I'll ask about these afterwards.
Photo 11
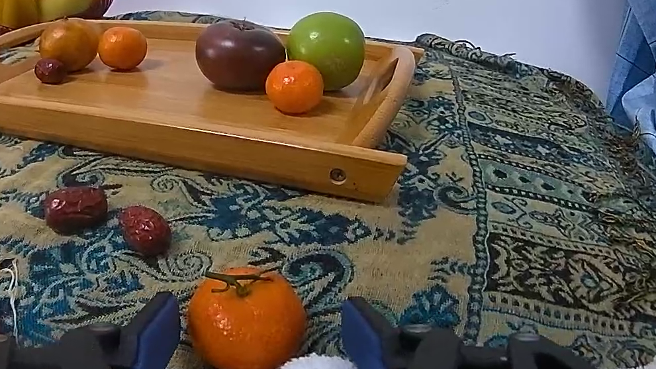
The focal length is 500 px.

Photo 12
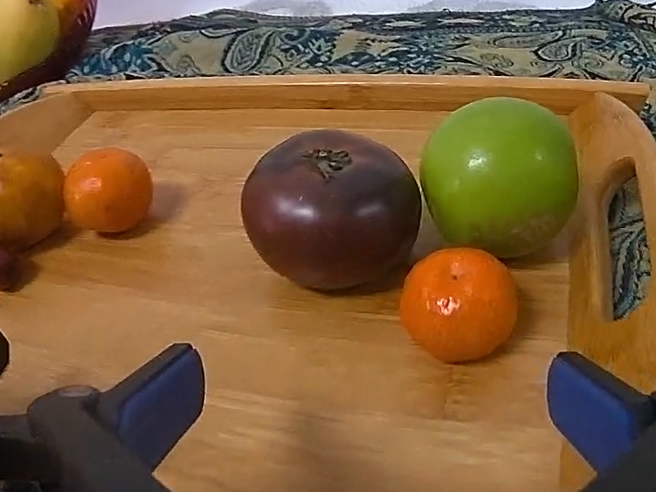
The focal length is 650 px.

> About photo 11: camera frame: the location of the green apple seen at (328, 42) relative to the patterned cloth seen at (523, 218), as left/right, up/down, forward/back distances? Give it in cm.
Left by 9.2 cm; up by 11.6 cm; forward by 9.4 cm
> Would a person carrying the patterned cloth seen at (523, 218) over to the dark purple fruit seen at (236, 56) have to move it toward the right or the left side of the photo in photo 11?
Left
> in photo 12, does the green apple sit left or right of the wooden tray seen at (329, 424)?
Right
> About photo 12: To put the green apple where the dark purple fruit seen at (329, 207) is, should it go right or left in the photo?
Left
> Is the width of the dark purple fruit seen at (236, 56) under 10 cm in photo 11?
Yes
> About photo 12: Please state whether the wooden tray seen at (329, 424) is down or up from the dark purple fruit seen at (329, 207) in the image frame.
Down
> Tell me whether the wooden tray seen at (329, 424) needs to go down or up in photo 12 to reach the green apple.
Up
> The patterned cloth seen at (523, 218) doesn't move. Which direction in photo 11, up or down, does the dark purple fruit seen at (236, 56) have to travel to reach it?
Down
